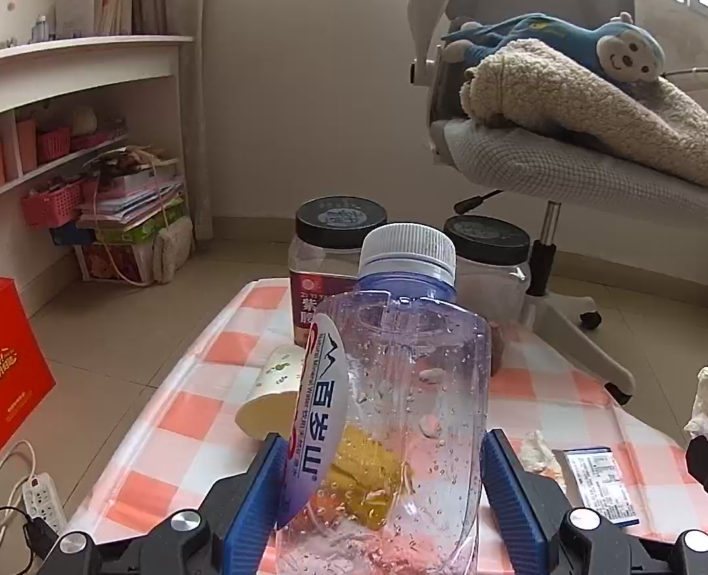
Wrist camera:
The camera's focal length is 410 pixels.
Between pixel [61, 282] and pixel [351, 255], the one that lies farther from the camera is pixel [61, 282].
In this photo, of pixel [191, 30] and pixel [431, 124], the one closer to the camera is pixel [431, 124].
Looking through the camera, pixel [372, 150] is about 47.9 inches away.
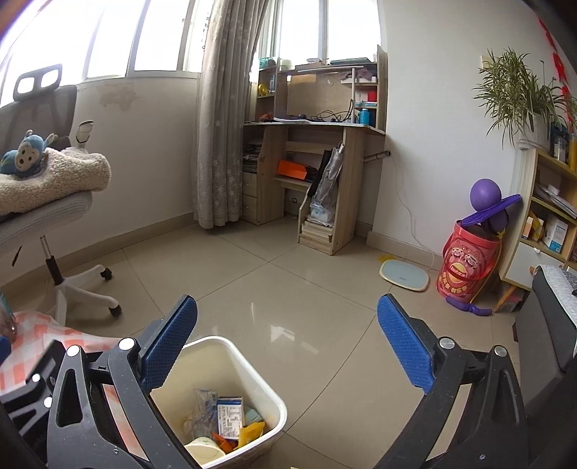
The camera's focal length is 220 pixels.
Between pixel [205, 265] and pixel [198, 400], the one that lies farther from the camera is pixel [205, 265].
In this photo, of pixel [427, 211] and pixel [224, 192], the one closer to the camera is pixel [427, 211].
Looking through the camera, pixel [347, 314] is about 31.9 inches away.
